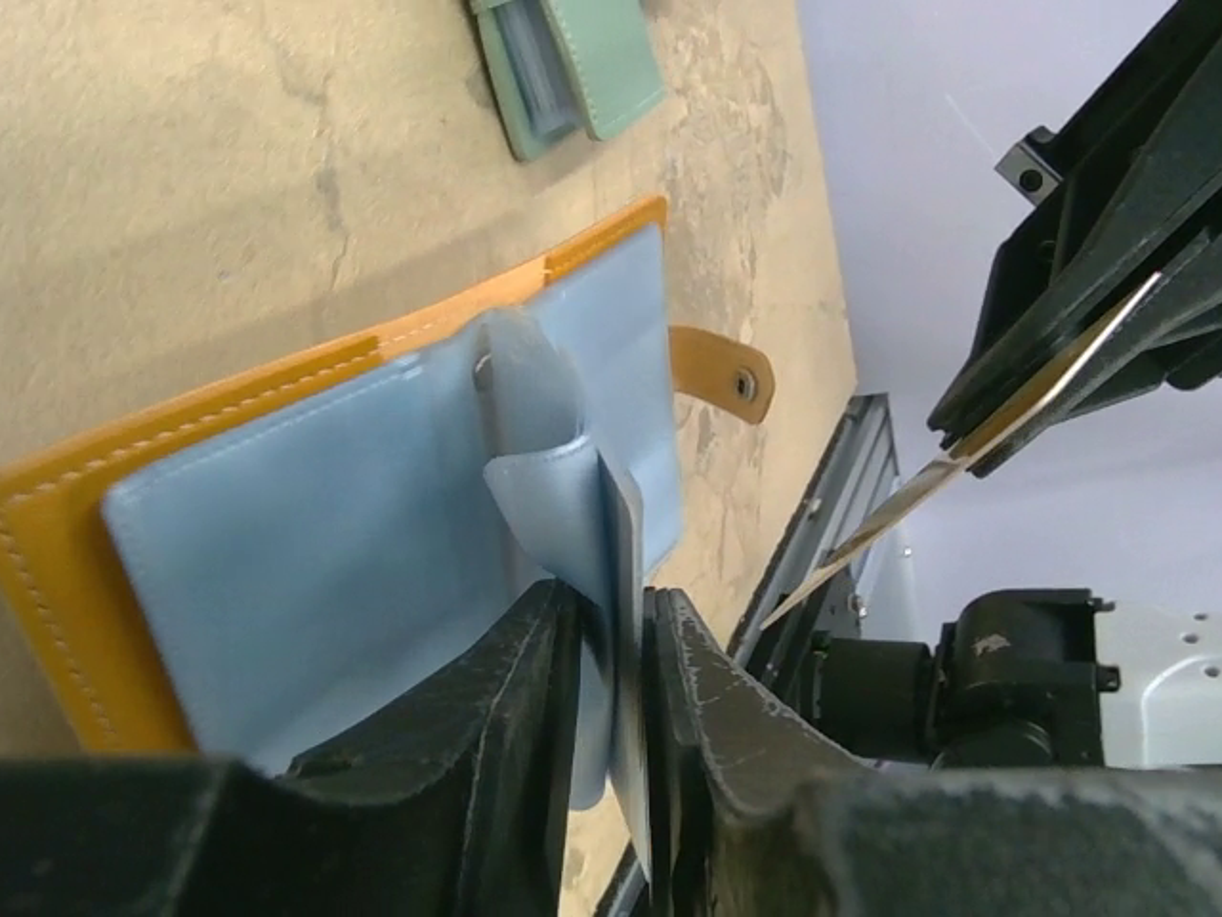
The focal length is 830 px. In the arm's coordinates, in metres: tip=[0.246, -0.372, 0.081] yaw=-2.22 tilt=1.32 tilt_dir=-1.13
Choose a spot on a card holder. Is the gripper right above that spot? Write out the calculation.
Card holder: at (42, 554)
Where the gripper would land: (334, 602)
Error right in the image ≈ -0.078 m
Error up in the image ≈ 0.004 m
Image right, in the arm's axes = (cos(yaw), sin(yaw)) = (cos(-2.22), sin(-2.22)) = (-0.605, -0.797)
Image up, in the arm's axes = (-sin(yaw), cos(yaw)) = (0.797, -0.605)
Move = error right × image right + error up × image up = -0.078 × (-0.605, -0.797) + 0.004 × (0.797, -0.605) = (0.050, 0.060) m
Target = tip + move = (0.246, -0.372) + (0.050, 0.060) = (0.296, -0.312) m
Distance to move = √(0.050² + 0.060²) = 0.078 m
Lined up (within 0.02 m)? 0.078 ≥ 0.02, so no
